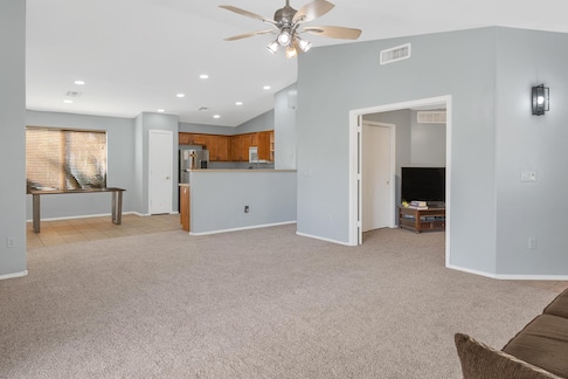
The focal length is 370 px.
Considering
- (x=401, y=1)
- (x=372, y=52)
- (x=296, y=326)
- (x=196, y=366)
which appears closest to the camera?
(x=196, y=366)

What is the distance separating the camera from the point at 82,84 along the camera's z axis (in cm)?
686

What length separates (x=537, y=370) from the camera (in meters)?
0.76

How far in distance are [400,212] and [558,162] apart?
3.29 m

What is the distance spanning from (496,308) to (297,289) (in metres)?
1.74

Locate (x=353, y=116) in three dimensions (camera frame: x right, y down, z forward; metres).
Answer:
(1.03, -1.07, 5.29)

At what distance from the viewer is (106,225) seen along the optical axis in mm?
7889

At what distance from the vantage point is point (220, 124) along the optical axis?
35.8 feet

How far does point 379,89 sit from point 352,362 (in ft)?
12.1

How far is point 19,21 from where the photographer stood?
4003 mm

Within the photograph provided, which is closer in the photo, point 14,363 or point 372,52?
point 14,363

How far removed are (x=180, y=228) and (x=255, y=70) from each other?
325cm

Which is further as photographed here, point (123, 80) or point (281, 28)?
point (123, 80)

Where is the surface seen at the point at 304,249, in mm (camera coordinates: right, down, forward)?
(304, 839, 5251)

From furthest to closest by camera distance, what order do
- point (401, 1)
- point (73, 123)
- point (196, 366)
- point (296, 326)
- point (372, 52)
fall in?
1. point (73, 123)
2. point (372, 52)
3. point (401, 1)
4. point (296, 326)
5. point (196, 366)

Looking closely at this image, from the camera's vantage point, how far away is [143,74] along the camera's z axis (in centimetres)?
659

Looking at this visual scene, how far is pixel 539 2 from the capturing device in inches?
116

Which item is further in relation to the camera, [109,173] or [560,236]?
[109,173]

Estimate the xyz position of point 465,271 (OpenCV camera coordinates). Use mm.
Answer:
(2038, 922, 4025)

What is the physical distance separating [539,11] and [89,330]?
454cm

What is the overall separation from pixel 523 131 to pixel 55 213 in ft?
30.2

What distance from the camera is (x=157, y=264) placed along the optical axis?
182 inches

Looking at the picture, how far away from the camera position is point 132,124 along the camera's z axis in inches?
383
